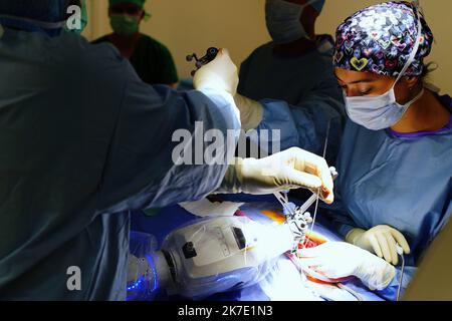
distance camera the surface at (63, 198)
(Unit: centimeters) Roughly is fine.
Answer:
Maybe 153 cm.
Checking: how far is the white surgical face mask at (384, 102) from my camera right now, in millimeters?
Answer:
Its depth is about 1813 mm.
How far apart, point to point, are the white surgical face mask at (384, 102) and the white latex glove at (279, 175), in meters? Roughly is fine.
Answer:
Approximately 0.33 m.
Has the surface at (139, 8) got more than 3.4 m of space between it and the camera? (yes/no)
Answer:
No.
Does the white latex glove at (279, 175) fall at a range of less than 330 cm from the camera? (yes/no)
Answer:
Yes.
